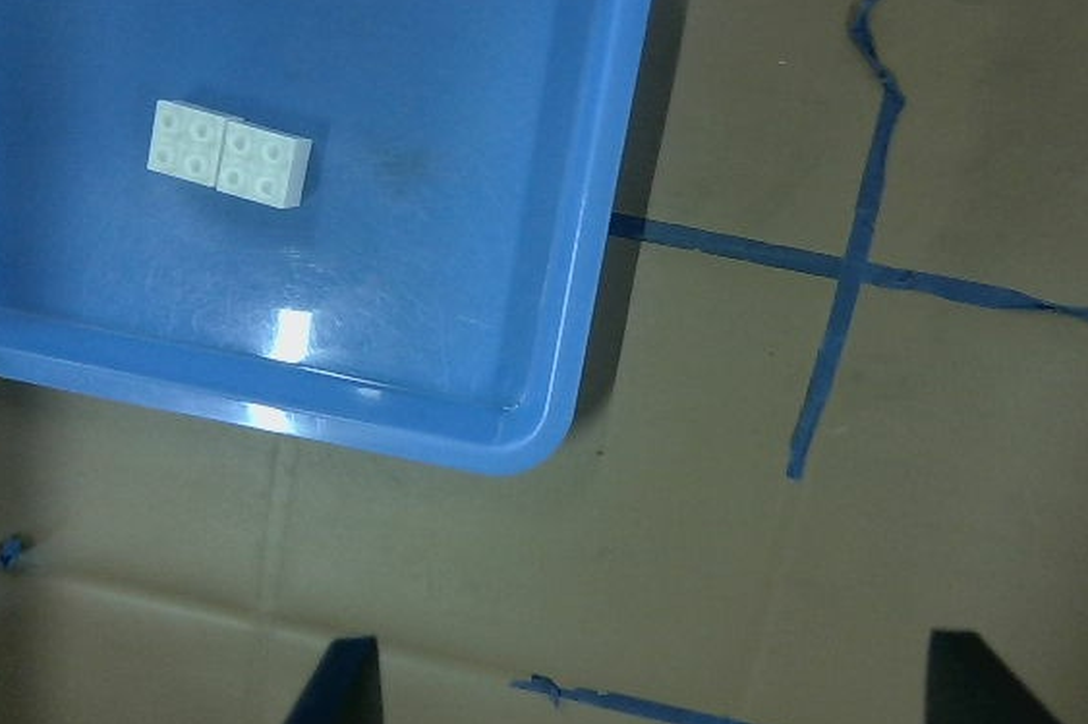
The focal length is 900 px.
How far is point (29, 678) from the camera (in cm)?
49.6
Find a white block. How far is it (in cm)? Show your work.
Position in the image: (261, 170)
Edge pixels: (221, 155), (303, 176)
Size in the image = √((303 − 221)² + (176 − 155)²) = 85 px
Real size ≈ 3.7 cm
Depth = focal length × real size / size in the image = 900 × 3.7 / 85 = 39.2 cm
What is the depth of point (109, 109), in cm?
42.7
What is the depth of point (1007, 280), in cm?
39.9
